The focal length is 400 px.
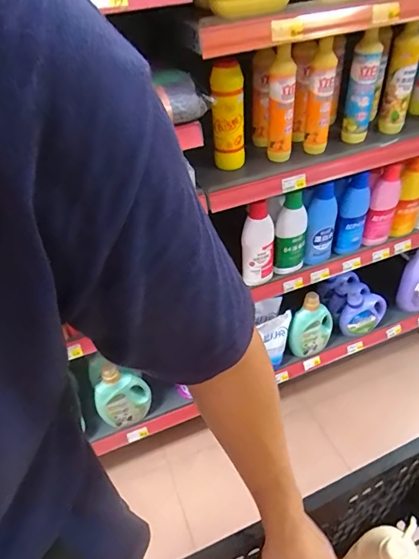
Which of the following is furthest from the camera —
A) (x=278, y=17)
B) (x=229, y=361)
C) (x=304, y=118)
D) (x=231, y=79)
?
(x=304, y=118)

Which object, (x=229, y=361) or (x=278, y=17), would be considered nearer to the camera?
(x=229, y=361)

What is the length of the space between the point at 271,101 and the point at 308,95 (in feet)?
0.311

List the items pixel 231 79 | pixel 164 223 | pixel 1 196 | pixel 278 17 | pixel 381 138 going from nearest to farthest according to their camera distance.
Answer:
pixel 1 196 → pixel 164 223 → pixel 278 17 → pixel 231 79 → pixel 381 138

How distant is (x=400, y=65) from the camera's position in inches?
39.06

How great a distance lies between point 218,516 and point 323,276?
0.778 metres

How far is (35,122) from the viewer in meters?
0.150

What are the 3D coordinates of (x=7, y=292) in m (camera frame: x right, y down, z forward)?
(-0.088, 0.006, 0.176)

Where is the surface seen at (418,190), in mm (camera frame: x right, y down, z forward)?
(594, -251, 1147)

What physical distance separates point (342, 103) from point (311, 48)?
0.170 meters

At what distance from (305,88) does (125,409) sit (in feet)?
3.089

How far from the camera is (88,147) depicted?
0.544 feet

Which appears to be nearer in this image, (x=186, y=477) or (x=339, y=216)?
(x=339, y=216)

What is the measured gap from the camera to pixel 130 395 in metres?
1.149

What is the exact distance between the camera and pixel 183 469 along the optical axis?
4.272ft

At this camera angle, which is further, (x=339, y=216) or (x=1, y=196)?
(x=339, y=216)

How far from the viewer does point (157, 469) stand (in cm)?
129.7

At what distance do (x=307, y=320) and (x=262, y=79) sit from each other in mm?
712

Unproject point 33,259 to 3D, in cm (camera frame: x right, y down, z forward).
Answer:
(-7.5, -0.9, 17.2)

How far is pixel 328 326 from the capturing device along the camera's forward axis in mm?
1351

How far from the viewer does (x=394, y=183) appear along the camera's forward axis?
108.8 cm

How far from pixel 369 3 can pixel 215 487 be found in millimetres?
1314

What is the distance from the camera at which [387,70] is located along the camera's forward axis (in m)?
1.027
